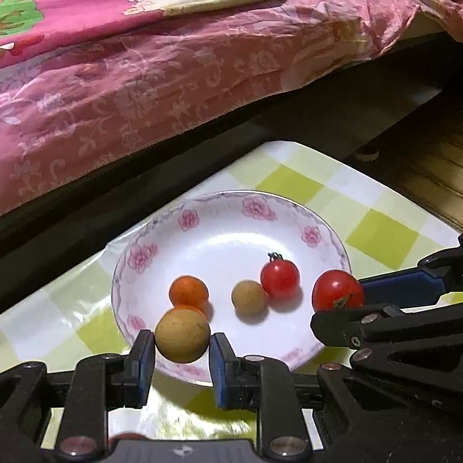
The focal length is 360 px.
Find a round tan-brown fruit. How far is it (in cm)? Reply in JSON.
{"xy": [183, 331], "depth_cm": 14.1}
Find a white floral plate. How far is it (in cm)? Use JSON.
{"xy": [218, 238], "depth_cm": 31.5}
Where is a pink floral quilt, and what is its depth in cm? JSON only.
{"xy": [2, 132], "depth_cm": 26.2}
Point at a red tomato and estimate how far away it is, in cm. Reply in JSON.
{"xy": [335, 290], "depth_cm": 16.1}
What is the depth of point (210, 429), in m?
0.217
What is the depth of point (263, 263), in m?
0.290
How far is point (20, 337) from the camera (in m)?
0.285
